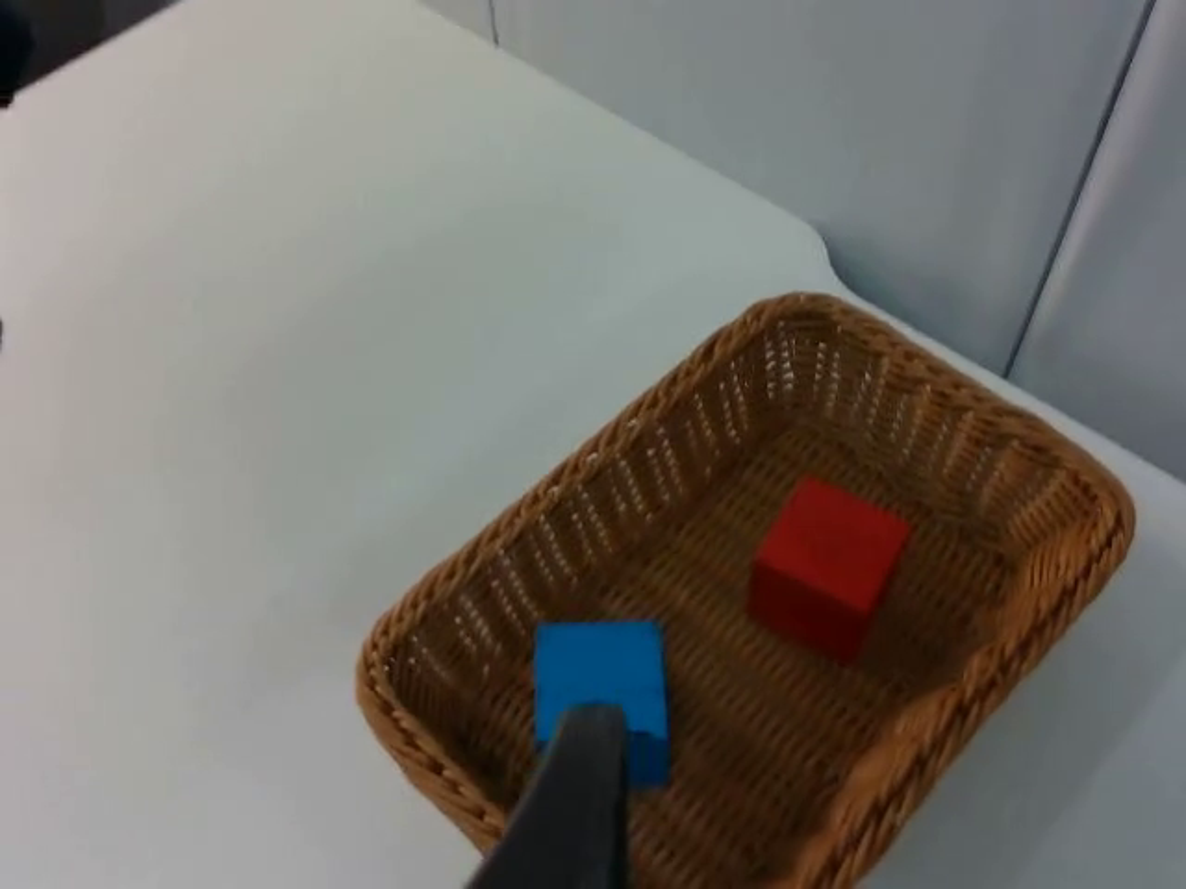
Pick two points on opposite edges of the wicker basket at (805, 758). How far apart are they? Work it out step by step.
Physical span ≈ 19.7 cm
Edge pixels: (582, 449), (926, 792)
Apparent span = √((926 - 582)² + (792 - 449)²) = 486 px
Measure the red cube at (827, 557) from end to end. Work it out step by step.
Physical span ≈ 6.8 cm
Edge pixels: (793, 639), (853, 495)
Apparent span = √((853 - 793)² + (639 - 495)²) = 156 px
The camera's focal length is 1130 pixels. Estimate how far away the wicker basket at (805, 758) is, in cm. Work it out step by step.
Depth = focal length · physical span / apparent span = 1130 · 19.7 / 486 = 45.8 cm
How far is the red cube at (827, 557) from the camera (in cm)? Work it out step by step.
Depth = focal length · physical span / apparent span = 1130 · 6.8 / 156 = 49.3 cm
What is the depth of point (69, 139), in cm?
73.2
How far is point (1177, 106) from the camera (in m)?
0.46
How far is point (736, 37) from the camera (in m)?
0.61
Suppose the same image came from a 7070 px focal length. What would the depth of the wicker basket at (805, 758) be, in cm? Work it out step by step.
Depth = focal length · physical span / apparent span = 7070 · 19.7 / 486 = 286.6 cm
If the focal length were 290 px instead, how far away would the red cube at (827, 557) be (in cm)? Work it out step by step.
Depth = focal length · physical span / apparent span = 290 · 6.8 / 156 = 12.6 cm
